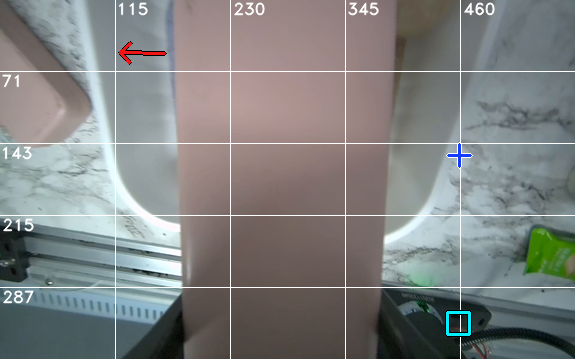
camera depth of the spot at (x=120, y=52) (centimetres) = 15
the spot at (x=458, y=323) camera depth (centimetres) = 27
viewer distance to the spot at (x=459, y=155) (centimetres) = 22
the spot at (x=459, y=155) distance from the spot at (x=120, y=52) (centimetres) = 32
